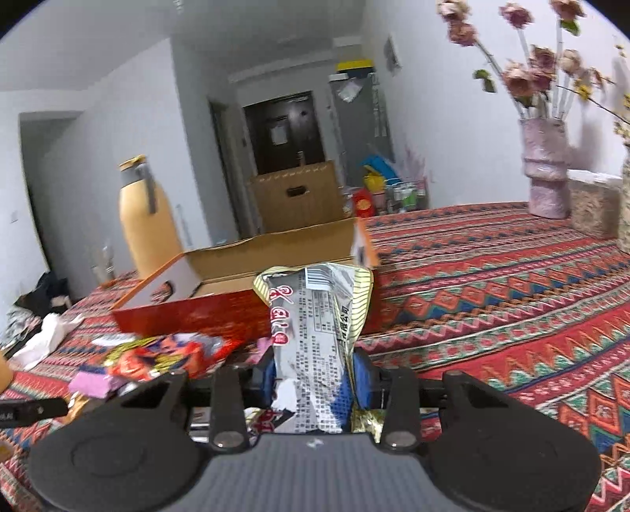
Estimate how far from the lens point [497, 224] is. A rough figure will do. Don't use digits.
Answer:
Twenty inches
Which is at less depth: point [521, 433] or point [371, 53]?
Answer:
Point [521, 433]
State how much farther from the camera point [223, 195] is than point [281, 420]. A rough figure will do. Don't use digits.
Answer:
One hundred twenty-three inches
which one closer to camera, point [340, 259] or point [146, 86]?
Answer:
Point [340, 259]
